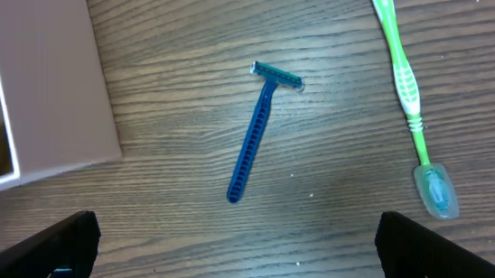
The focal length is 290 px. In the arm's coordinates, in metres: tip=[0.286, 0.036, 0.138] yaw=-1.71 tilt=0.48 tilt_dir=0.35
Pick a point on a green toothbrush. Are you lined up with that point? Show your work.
Green toothbrush: pixel (403, 78)
Where the gripper would land: (277, 163)
Error right in the picture ≈ 0.089 m
Error up in the picture ≈ 0.065 m
Picture right, in the arm's axes = (cos(yaw), sin(yaw)) = (cos(-1.71), sin(-1.71)) = (-0.139, -0.990)
Picture up, in the arm's axes = (-sin(yaw), cos(yaw)) = (0.990, -0.139)
Move = error right × picture right + error up × picture up = 0.089 × (-0.139, -0.990) + 0.065 × (0.990, -0.139) = (0.052, -0.097) m
Target = tip + move = (0.286, 0.036) + (0.052, -0.097) = (0.338, -0.061) m
Distance to move = √(0.052² + (-0.097)²) = 0.110 m
Lined up (within 0.02 m)? 0.110 ≥ 0.02, so no
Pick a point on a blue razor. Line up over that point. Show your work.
Blue razor: pixel (254, 136)
Where the gripper would land: (277, 163)
Error right in the picture ≈ -0.019 m
Error up in the picture ≈ 0.022 m
Picture right, in the arm's axes = (cos(yaw), sin(yaw)) = (cos(-1.71), sin(-1.71)) = (-0.139, -0.990)
Picture up, in the arm's axes = (-sin(yaw), cos(yaw)) = (0.990, -0.139)
Move = error right × picture right + error up × picture up = -0.019 × (-0.139, -0.990) + 0.022 × (0.990, -0.139) = (0.024, 0.016) m
Target = tip + move = (0.286, 0.036) + (0.024, 0.016) = (0.310, 0.052) m
Distance to move = √(0.024² + 0.016²) = 0.029 m
Lined up before the move (within 0.02 m)? 0.029 ≥ 0.02, so no
